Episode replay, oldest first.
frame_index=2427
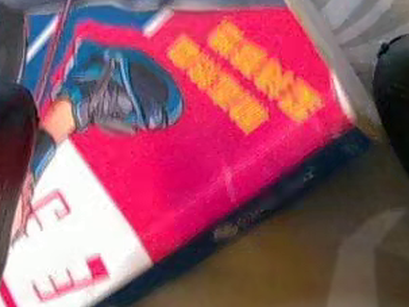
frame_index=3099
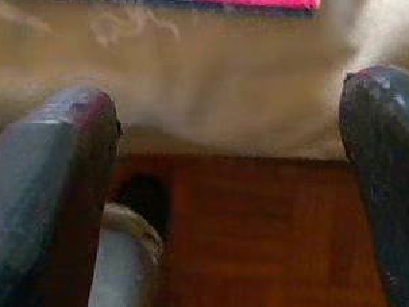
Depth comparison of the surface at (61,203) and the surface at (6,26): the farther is the surface at (6,26).
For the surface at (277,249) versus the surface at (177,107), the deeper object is the surface at (277,249).
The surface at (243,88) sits 234 millimeters from the camera.
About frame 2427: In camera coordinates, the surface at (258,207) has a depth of 104 millimeters.
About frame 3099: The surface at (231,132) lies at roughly 250 millimeters from the camera.
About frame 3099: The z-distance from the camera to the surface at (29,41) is 227 millimeters.
